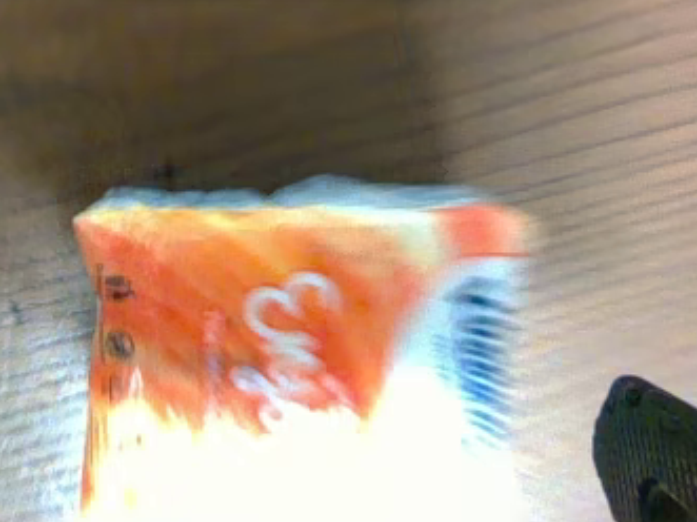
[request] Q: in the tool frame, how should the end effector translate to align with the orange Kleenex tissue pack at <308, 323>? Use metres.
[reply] 0.007 to the right, 0.016 up
